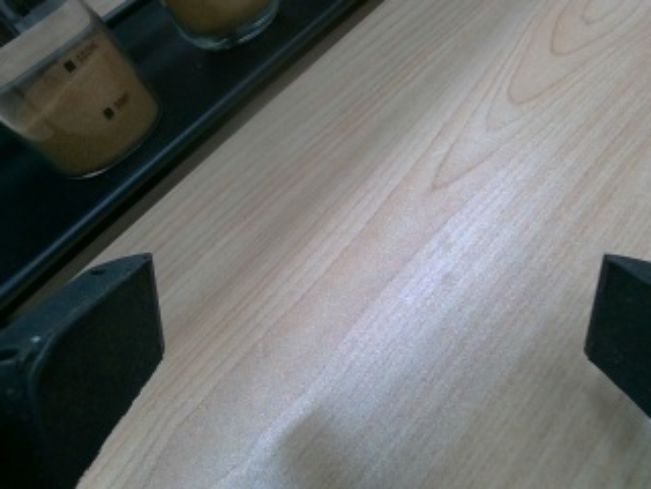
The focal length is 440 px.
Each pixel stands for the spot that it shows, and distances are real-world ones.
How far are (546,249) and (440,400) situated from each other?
0.06 m

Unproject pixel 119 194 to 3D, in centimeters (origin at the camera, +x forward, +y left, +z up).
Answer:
(22.6, 10.5, 2.5)

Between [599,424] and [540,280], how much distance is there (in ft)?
0.14

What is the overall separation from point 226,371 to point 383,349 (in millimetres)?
54

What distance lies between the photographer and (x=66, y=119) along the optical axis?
0.22 m

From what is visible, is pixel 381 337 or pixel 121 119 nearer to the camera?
pixel 381 337

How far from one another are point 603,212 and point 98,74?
0.23 metres

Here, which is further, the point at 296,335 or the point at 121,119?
the point at 121,119

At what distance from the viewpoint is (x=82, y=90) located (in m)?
0.22

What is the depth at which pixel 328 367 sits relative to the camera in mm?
139

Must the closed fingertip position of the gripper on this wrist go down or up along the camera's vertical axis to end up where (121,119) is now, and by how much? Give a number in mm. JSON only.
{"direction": "up", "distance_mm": 74}

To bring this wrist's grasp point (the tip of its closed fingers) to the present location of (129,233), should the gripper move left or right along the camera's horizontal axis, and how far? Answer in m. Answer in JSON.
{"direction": "left", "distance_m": 0.108}

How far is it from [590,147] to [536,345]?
8.3 centimetres

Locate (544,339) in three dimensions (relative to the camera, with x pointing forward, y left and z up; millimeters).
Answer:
(123, -61, -27)

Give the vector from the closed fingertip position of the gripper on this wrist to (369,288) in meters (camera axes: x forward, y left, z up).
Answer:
(0.039, -0.005, -0.007)

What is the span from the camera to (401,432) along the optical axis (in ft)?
0.39

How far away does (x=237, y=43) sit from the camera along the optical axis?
0.938 ft

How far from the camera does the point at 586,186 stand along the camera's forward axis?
150mm

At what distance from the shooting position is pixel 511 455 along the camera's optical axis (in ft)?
0.36

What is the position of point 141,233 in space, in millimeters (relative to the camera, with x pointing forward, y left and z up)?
(218, 91, 6)

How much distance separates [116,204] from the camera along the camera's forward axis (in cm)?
22.6

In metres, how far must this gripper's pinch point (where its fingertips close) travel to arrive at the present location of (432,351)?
0.04

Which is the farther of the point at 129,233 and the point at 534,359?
the point at 129,233

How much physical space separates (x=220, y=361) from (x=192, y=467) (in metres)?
0.03

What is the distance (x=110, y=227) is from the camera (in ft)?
0.75
